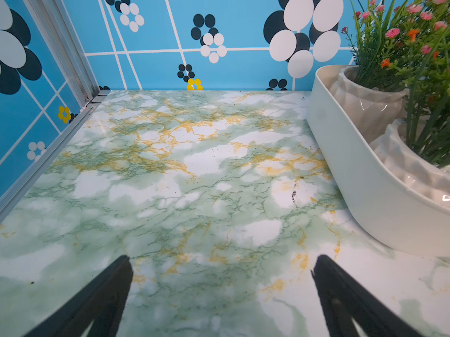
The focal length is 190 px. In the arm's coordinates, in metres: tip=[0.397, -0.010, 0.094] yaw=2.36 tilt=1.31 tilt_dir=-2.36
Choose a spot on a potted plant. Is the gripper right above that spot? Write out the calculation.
Potted plant: at (436, 55)
Spot straight below the gripper: (218, 308)
Offset right in the image: about 0.179 m
Offset up in the image: about 0.129 m
Image right, in the arm's axes = (cos(yaw), sin(yaw)) = (cos(2.36), sin(2.36)) = (-0.710, 0.704)
Image up, in the arm's axes = (-sin(yaw), cos(yaw)) = (-0.704, -0.710)
Move = offset right * image right + offset up * image up = 0.179 * (-0.710, 0.704) + 0.129 * (-0.704, -0.710) = (-0.218, 0.034) m
Target = tip + move = (0.397, -0.010) + (-0.218, 0.034) = (0.179, 0.024) m
Length of the move = sqrt((-0.218)^2 + 0.034^2) = 0.221 m
Lined up (within 0.02 m)? 0.221 >= 0.02, so no
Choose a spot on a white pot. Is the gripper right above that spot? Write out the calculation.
White pot: at (419, 227)
Spot straight below the gripper: (218, 308)
Offset right in the image: about 0.161 m
Offset up in the image: about 0.040 m
Image right, in the arm's axes = (cos(yaw), sin(yaw)) = (cos(2.36), sin(2.36)) = (-0.710, 0.704)
Image up, in the arm's axes = (-sin(yaw), cos(yaw)) = (-0.704, -0.710)
Move = offset right * image right + offset up * image up = 0.161 * (-0.710, 0.704) + 0.040 * (-0.704, -0.710) = (-0.142, 0.085) m
Target = tip + move = (0.397, -0.010) + (-0.142, 0.085) = (0.255, 0.075) m
Length of the move = sqrt((-0.142)^2 + 0.085^2) = 0.165 m
Lined up (within 0.02 m)? 0.165 >= 0.02, so no
